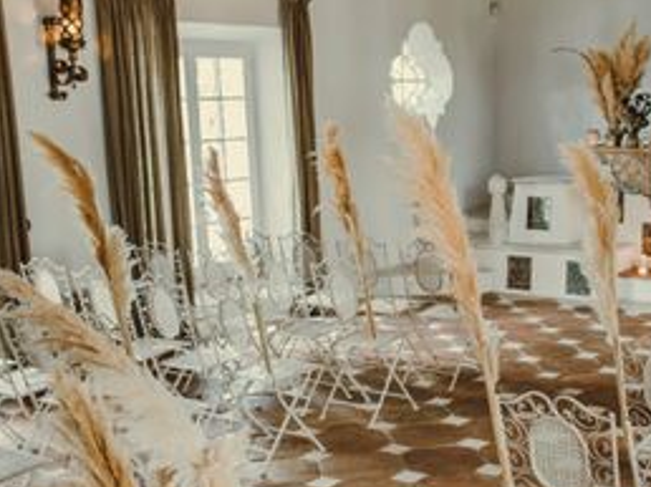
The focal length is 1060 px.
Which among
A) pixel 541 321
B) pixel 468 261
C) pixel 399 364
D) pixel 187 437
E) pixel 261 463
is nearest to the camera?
pixel 187 437

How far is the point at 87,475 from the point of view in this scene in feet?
7.30

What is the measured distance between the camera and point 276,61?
1007 centimetres

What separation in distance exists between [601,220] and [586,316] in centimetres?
525

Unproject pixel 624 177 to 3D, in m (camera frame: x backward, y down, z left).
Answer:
(-10.06, -0.63, -2.89)

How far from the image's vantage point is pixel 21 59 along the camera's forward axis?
777cm

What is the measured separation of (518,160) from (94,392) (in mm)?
10743

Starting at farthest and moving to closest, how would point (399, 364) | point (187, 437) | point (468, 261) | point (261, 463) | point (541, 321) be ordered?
point (541, 321) > point (399, 364) > point (261, 463) > point (468, 261) > point (187, 437)

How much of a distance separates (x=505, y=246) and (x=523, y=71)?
8.95 feet

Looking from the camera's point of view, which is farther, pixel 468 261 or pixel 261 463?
pixel 261 463

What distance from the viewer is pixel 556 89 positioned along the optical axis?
1231 cm

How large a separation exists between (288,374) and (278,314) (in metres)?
1.34

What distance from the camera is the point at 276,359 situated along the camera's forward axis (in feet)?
24.3

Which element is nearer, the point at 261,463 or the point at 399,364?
the point at 261,463

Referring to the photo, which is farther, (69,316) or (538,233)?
(538,233)

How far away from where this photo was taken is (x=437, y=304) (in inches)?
403

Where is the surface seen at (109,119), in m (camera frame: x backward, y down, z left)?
(-8.37, -0.92, 1.62)

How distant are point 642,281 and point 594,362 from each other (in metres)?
2.42

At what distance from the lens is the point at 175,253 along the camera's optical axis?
864 centimetres

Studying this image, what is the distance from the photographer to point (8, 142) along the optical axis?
7523 mm

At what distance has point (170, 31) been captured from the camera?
8.70 metres

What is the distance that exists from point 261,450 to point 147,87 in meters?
3.51

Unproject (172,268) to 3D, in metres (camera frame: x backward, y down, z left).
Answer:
(-8.19, 0.20, 1.14)
